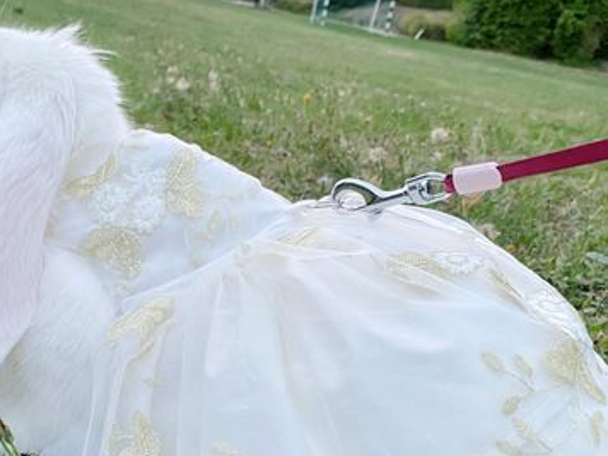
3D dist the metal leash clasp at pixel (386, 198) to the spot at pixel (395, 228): 16 millimetres
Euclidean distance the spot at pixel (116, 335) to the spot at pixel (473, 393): 151 millimetres
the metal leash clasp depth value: 629 millimetres
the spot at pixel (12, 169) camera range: 596 millimetres
